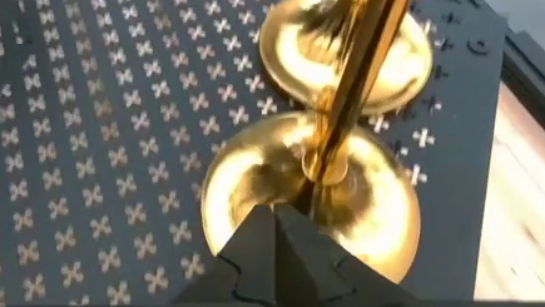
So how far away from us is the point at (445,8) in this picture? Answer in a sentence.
Along the camera's viewing axis, the point at (445,8) is 18.5 centimeters out.
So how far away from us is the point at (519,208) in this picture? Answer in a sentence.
Along the camera's viewing axis, the point at (519,208) is 29.5 centimeters out.
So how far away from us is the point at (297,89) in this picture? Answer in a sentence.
Along the camera's viewing axis, the point at (297,89) is 15.0 centimeters out.
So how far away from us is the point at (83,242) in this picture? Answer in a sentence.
Along the camera's viewing axis, the point at (83,242) is 12.1 centimeters out.
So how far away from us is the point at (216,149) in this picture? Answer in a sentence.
Along the camera's viewing axis, the point at (216,149) is 14.2 centimeters out.
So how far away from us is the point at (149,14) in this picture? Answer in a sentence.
Along the camera's viewing axis, the point at (149,14) is 17.5 centimeters out.
